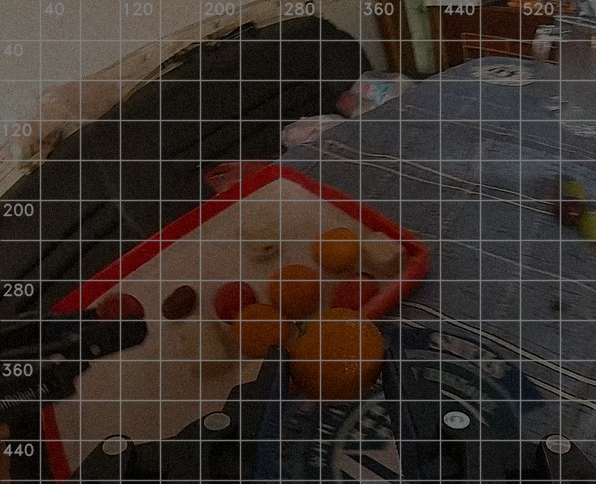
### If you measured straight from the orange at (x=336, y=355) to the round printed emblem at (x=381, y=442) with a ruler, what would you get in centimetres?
9.2 centimetres.

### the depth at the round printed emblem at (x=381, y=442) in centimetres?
15.8 centimetres.

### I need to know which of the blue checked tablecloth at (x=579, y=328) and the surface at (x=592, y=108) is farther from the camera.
The surface at (x=592, y=108).

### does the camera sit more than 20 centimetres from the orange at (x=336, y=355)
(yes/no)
No.

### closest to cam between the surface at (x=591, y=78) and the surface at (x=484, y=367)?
The surface at (x=484, y=367).

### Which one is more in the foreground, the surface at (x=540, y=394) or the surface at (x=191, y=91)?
The surface at (x=540, y=394).

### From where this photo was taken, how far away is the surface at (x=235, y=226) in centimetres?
32.9 centimetres.

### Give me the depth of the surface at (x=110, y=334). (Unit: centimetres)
16.4 centimetres.

